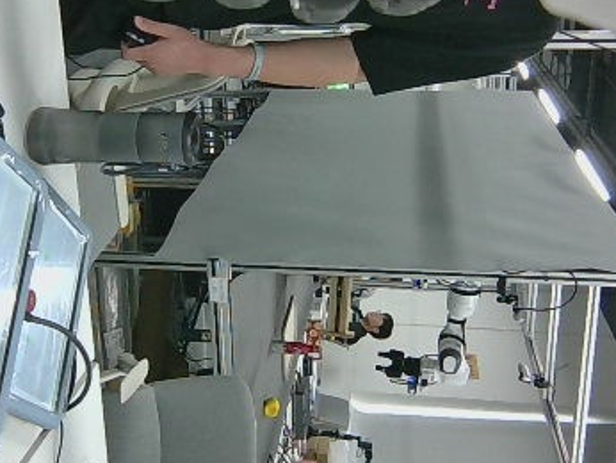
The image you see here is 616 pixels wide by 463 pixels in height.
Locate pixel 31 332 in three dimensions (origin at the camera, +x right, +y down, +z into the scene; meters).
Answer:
(-0.343, 0.125, 1.008)

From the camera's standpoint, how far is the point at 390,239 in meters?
2.171

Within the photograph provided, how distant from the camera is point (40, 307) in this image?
3.349 ft

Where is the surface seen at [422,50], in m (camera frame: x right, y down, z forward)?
(0.186, -0.293, 1.337)

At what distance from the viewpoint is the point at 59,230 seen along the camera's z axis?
106.6 cm

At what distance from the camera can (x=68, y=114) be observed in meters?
1.138

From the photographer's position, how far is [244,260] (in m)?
1.998

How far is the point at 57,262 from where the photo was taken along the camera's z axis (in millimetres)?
1066

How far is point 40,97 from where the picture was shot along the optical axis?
3.743ft

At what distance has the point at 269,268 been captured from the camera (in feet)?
6.481

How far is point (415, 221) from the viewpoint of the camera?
7.540ft

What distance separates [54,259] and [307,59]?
0.566m

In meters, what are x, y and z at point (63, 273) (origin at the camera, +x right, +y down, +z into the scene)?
(-0.328, 0.056, 1.087)
